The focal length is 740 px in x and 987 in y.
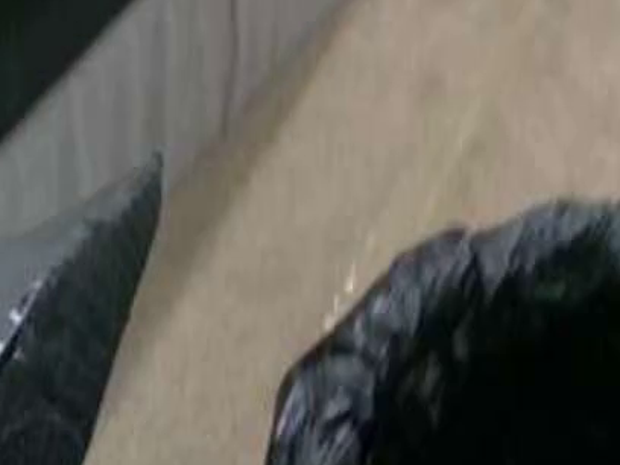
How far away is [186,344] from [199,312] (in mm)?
25

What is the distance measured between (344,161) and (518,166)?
17.1 centimetres

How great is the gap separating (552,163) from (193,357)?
371 millimetres

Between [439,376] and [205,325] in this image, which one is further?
[205,325]

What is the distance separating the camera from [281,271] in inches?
25.25

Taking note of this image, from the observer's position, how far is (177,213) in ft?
2.21

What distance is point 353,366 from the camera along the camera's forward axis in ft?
0.84

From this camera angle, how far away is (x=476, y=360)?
30.0cm

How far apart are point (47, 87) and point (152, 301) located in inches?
7.59

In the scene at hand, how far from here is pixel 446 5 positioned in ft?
2.80

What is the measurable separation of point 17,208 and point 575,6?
25.84 inches

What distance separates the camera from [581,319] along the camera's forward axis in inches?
11.85

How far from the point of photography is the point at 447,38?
0.82 metres

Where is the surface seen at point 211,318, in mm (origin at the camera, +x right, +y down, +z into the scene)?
(-76, 51, 613)

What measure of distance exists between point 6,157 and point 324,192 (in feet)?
1.00

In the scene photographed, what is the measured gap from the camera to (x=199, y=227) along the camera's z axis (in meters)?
0.67

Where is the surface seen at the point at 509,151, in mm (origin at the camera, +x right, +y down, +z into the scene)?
(200, -61, 724)

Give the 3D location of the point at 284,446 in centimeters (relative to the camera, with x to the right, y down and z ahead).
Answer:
(-0.7, 5.1, 24.2)

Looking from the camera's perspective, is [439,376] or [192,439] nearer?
[439,376]

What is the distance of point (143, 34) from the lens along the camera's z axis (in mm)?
545
